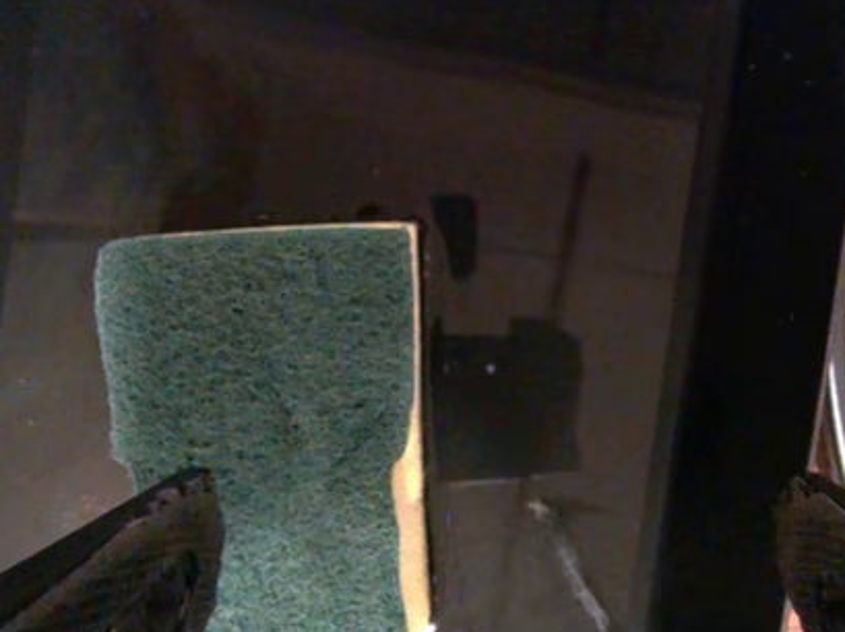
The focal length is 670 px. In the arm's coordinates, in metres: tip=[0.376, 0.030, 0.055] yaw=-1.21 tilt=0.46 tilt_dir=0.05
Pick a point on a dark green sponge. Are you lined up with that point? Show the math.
Dark green sponge: at (255, 319)
Spot straight below the gripper: (454, 409)
Gap right in the picture ≈ -0.038 m
Gap up in the picture ≈ 0.025 m
Picture right, in the arm's axes = (cos(yaw), sin(yaw)) = (cos(-1.21), sin(-1.21)) = (0.353, -0.936)
Picture up, in the arm's axes = (-sin(yaw), cos(yaw)) = (0.936, 0.353)
Move = gap right × picture right + gap up × picture up = -0.038 × (0.353, -0.936) + 0.025 × (0.936, 0.353) = (0.010, 0.044) m
Goal = tip + move = (0.376, 0.030) + (0.010, 0.044) = (0.386, 0.074) m
Length of the move = √(0.010² + 0.044²) = 0.045 m
Lined up (within 0.02 m)? 0.045 ≥ 0.02, so no
